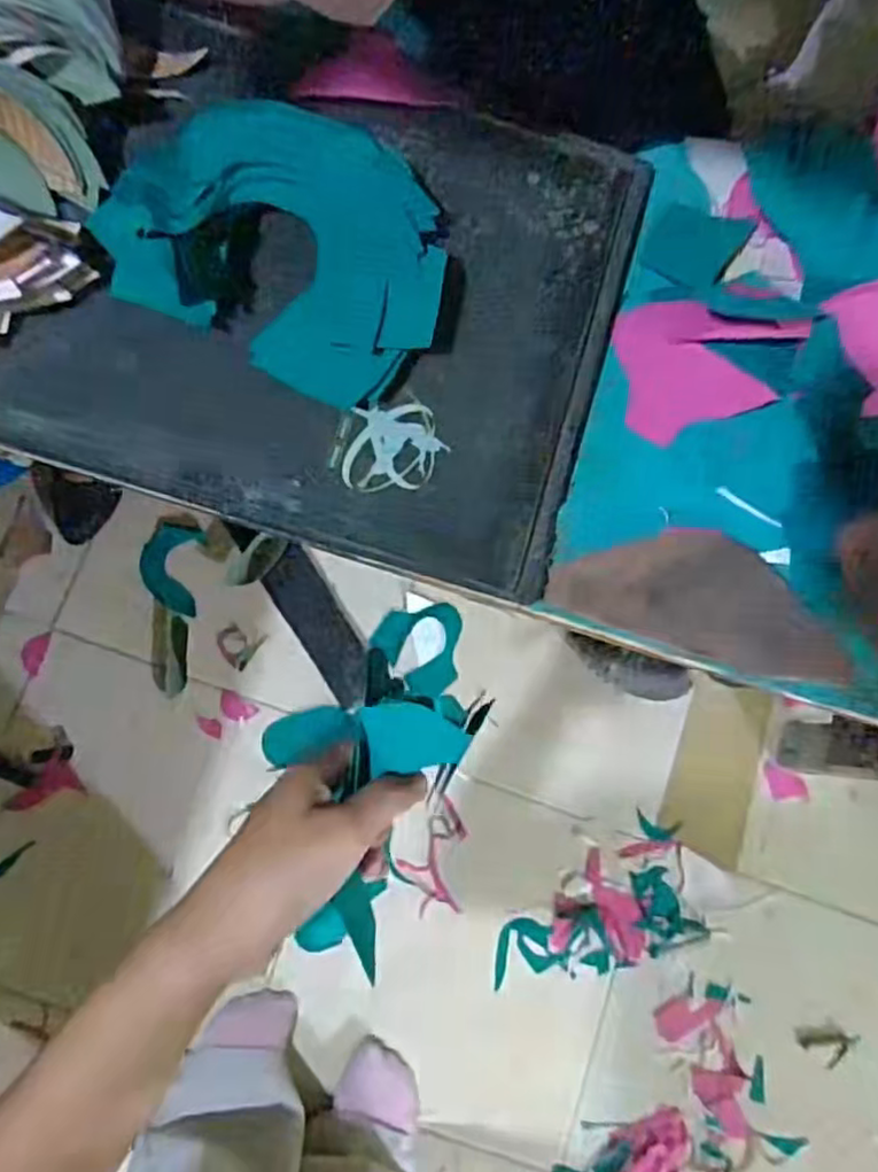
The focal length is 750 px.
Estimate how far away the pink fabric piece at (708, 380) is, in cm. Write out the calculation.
Edges: (612, 339), (807, 339)
Actual size: about 9.9 cm
Size in pixels = 807 - 612 = 195 px
Distance from the camera = focal length * actual size / size in pixels = 750 * 9.9 / 195 = 38.1 cm
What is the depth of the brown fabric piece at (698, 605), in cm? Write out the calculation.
Edges: (554, 566), (852, 673)
Actual size: about 15.8 cm
Size in pixels = sqrt((852 - 554)^2 + (673 - 566)^2) = 317 px
Distance from the camera = focal length * actual size / size in pixels = 750 * 15.8 / 317 = 37.4 cm
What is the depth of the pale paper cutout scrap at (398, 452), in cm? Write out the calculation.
Edges: (337, 448), (448, 448)
Actual size: about 5.3 cm
Size in pixels = 448 - 337 = 111 px
Distance from the camera = focal length * actual size / size in pixels = 750 * 5.3 / 111 = 35.8 cm
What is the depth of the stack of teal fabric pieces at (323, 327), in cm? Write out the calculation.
Edges: (119, 174), (435, 336)
Actual size: about 16.4 cm
Size in pixels = sqrt((435 - 119)^2 + (336 - 174)^2) = 355 px
Distance from the camera = focal length * actual size / size in pixels = 750 * 16.4 / 355 = 34.6 cm
